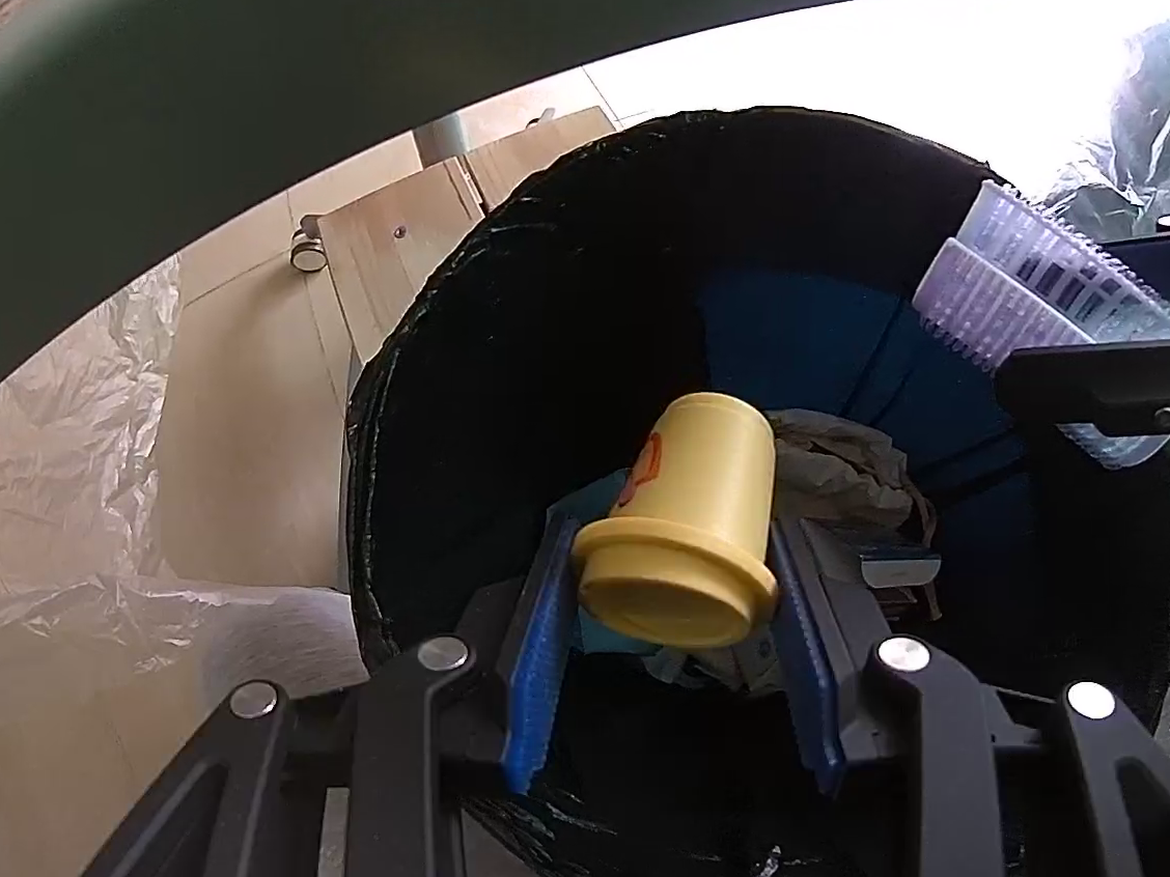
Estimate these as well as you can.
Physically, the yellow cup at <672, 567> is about 0.045 meters in length.
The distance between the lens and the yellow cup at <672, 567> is 0.092 meters.
